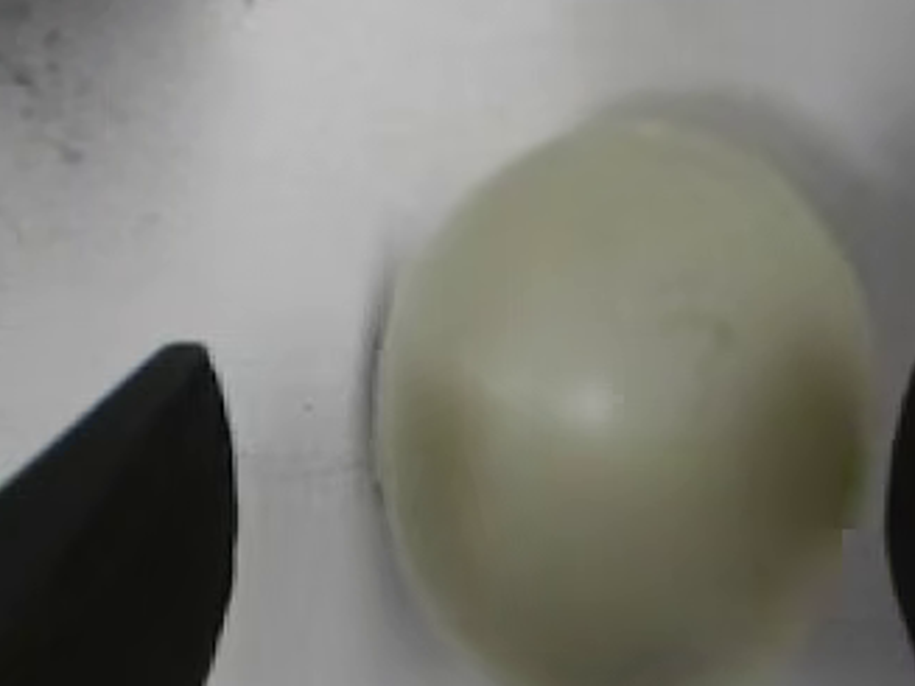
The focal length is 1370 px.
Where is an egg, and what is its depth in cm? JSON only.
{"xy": [622, 413], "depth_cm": 11.8}
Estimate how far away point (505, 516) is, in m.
0.12
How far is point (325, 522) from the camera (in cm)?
16.8
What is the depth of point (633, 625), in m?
0.12
